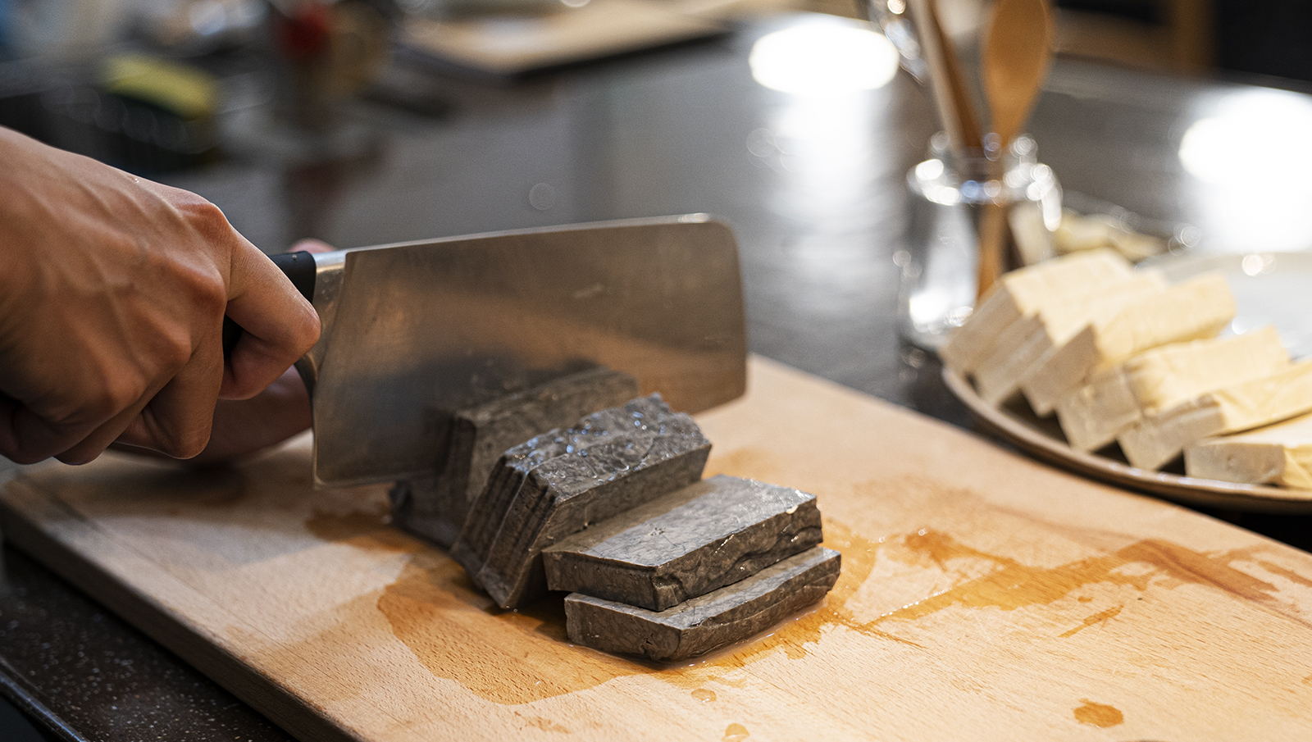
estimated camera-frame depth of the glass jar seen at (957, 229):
905 mm
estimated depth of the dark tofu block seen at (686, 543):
679 mm
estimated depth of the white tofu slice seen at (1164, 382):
760 mm
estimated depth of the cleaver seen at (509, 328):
760 mm
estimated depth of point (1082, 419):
787 mm
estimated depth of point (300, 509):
781 mm
